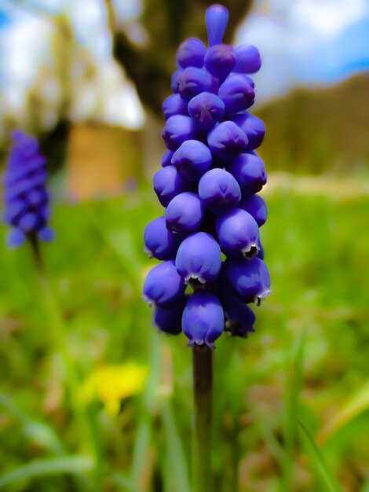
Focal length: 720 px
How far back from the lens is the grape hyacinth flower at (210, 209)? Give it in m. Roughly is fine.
approx. 0.07m
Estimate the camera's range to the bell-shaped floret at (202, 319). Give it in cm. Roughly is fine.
approx. 7cm
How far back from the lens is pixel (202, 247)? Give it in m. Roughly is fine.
approx. 0.07m
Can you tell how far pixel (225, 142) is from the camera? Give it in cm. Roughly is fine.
approx. 7cm
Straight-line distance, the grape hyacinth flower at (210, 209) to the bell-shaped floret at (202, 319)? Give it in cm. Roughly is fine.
approx. 1cm
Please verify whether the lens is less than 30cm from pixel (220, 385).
yes
